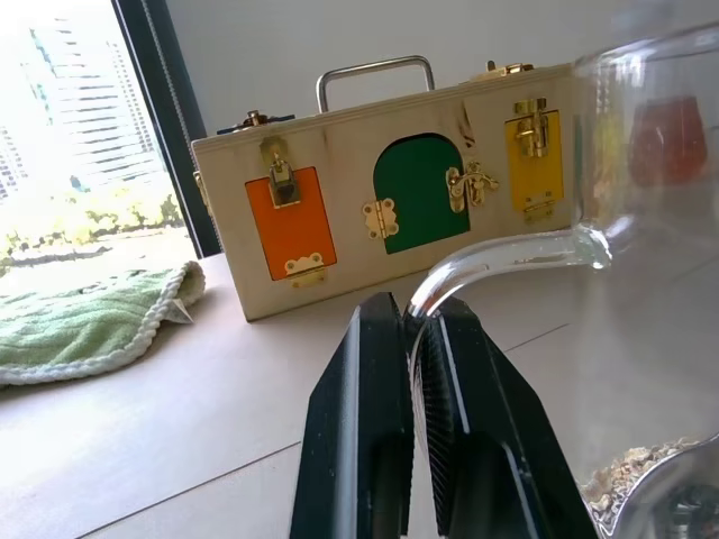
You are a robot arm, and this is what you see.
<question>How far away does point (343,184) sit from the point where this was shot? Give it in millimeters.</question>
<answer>I'd say 305 millimeters.</answer>
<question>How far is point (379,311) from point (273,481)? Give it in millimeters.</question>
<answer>That's roughly 127 millimeters.</answer>
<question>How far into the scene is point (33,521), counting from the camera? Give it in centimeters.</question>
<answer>Depth: 17.8 centimeters.</answer>
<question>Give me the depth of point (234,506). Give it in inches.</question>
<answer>Roughly 6.5 inches.</answer>
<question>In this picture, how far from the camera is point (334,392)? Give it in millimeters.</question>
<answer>67 millimeters from the camera.</answer>
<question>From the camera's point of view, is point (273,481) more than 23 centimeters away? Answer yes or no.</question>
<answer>No.</answer>
